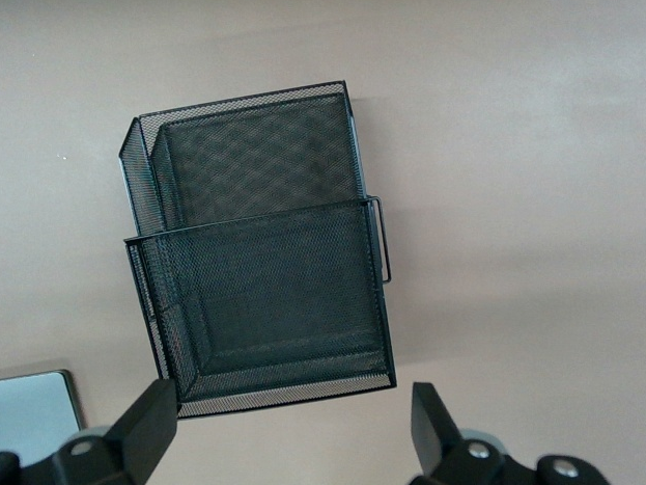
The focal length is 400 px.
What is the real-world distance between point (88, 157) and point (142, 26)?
18.5cm

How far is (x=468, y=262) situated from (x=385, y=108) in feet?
0.77

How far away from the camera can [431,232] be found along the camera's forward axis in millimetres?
546

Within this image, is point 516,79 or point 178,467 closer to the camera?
point 516,79

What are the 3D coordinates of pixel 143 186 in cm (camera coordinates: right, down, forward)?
(-20.1, -6.3, 45.0)

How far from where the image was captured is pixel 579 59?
51.2 centimetres

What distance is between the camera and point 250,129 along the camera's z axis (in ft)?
1.72

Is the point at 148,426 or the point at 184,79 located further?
the point at 184,79

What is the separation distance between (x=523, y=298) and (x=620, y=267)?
13.9 centimetres

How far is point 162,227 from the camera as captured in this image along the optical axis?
47.7cm

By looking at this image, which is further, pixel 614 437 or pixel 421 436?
pixel 614 437

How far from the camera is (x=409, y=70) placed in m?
0.52

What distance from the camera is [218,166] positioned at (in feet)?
1.74

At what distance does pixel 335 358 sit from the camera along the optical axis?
0.51m

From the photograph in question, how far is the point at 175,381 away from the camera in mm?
446

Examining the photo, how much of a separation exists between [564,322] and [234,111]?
0.54m

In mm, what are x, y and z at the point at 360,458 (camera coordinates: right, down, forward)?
(56, 323, 595)
